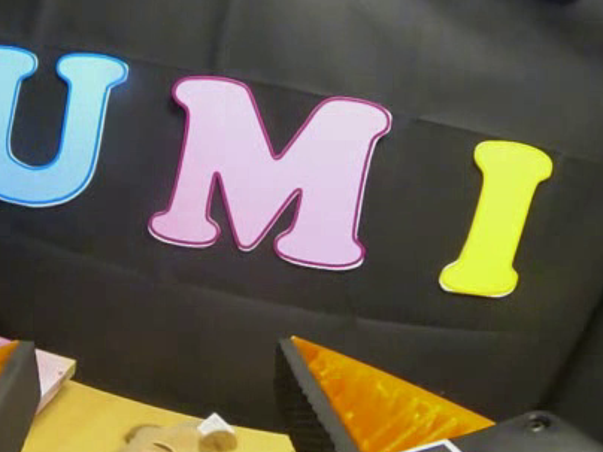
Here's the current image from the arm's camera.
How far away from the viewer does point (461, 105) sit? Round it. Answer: 77 centimeters
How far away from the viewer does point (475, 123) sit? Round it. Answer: 78 centimeters
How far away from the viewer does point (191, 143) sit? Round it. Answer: 76 centimeters
